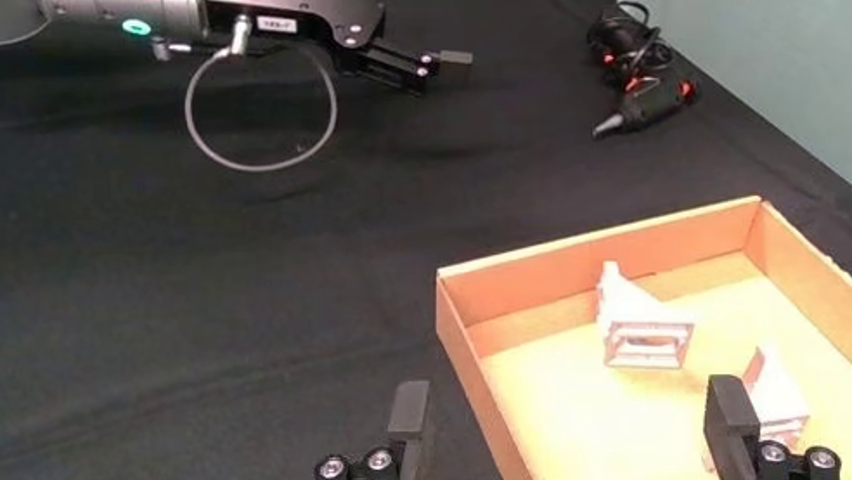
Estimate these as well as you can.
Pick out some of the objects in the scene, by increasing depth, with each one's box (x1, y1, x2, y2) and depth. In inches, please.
white plastic part: [701, 343, 810, 470]; 11.4 in
white plastic part: [597, 262, 694, 369]; 12.8 in
black electric screwdriver: [587, 2, 698, 139]; 21.6 in

